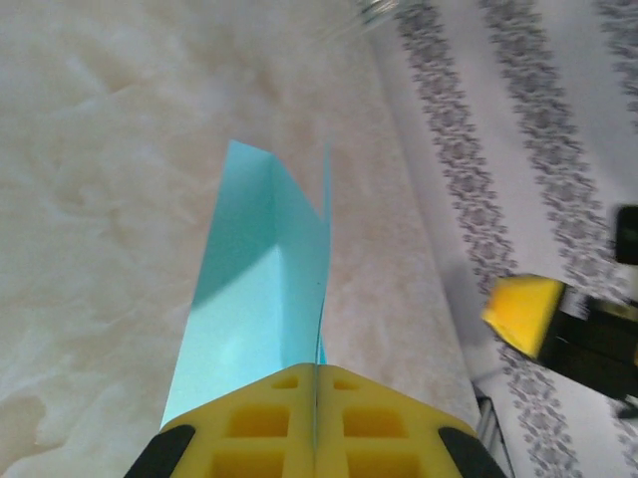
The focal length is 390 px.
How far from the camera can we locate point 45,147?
19.0 centimetres

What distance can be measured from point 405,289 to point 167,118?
0.359 meters

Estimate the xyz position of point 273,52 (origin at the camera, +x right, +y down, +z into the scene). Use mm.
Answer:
(-39, -191, 391)

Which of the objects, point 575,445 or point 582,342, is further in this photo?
point 575,445

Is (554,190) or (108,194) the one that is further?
(554,190)

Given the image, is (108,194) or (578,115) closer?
(108,194)

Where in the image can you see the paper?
(260, 289)

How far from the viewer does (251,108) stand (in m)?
0.338

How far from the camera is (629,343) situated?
250 millimetres

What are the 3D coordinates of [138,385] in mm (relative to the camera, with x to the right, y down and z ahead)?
(-88, 73, 197)

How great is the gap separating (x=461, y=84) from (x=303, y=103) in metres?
0.372

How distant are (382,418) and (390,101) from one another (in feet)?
2.216

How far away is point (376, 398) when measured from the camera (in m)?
0.074

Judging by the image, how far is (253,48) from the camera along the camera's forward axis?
364 millimetres

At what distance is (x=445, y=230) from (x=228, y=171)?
49.7 cm

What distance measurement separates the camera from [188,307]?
0.234m

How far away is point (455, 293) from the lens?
27.25 inches

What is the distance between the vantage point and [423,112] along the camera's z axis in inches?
27.23
